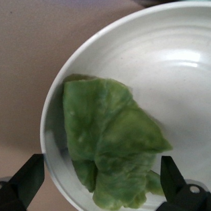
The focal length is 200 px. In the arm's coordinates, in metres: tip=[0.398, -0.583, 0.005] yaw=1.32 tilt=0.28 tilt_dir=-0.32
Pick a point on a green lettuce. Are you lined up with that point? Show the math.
Green lettuce: pixel (108, 139)
Going straight down, the gripper lands at: (102, 165)
Offset right in the image ≈ 0.007 m
Offset up in the image ≈ 0.038 m
Image right, in the arm's axes = (cos(yaw), sin(yaw)) = (cos(1.32), sin(1.32)) = (0.248, 0.969)
Image up, in the arm's axes = (-sin(yaw), cos(yaw)) = (-0.969, 0.248)
Move = offset right × image right + offset up × image up = 0.007 × (0.248, 0.969) + 0.038 × (-0.969, 0.248) = (-0.035, 0.016) m
Target = tip + move = (0.398, -0.583) + (-0.035, 0.016) = (0.363, -0.567) m
Distance to move = √((-0.035)² + 0.016²) = 0.038 m
Lined up (within 0.02 m)? 0.038 ≥ 0.02, so no
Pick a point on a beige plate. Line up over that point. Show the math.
Beige plate: pixel (205, 93)
Going straight down, the gripper lands at: (102, 165)
Offset right in the image ≈ 0.078 m
Offset up in the image ≈ 0.060 m
Image right, in the arm's axes = (cos(yaw), sin(yaw)) = (cos(1.32), sin(1.32)) = (0.248, 0.969)
Image up, in the arm's axes = (-sin(yaw), cos(yaw)) = (-0.969, 0.248)
Move = offset right × image right + offset up × image up = 0.078 × (0.248, 0.969) + 0.060 × (-0.969, 0.248) = (-0.039, 0.090) m
Target = tip + move = (0.398, -0.583) + (-0.039, 0.090) = (0.359, -0.493) m
Distance to move = √((-0.039)² + 0.090²) = 0.098 m
Lined up to begin with (within 0.02 m)? 0.098 ≥ 0.02, so no
